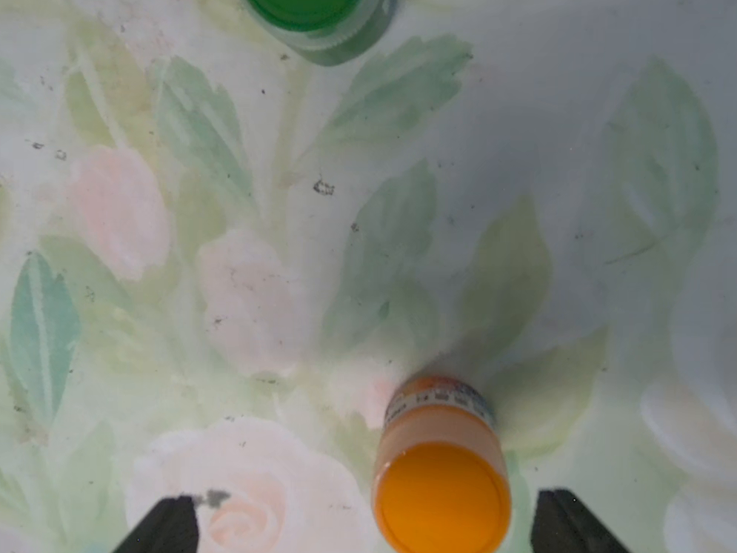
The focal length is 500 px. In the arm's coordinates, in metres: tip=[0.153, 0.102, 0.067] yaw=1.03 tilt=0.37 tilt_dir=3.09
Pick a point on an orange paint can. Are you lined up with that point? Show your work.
Orange paint can: pixel (441, 467)
Where the gripper would land: (386, 393)
Error right in the image: about 0.016 m
Error up in the image: about -0.003 m
Image right, in the arm's axes = (cos(yaw), sin(yaw)) = (cos(1.03), sin(1.03)) = (0.515, 0.857)
Image up, in the arm's axes = (-sin(yaw), cos(yaw)) = (-0.857, 0.515)
Move = error right * image right + error up * image up = 0.016 * (0.515, 0.857) + (-0.003) * (-0.857, 0.515) = (0.011, 0.012) m
New position = tip + move = (0.153, 0.102) + (0.011, 0.012) = (0.164, 0.114) m
Distance to move = sqrt(0.011^2 + 0.012^2) = 0.016 m
Lined up (within 0.02 m)? 0.016 < 0.02, so yes
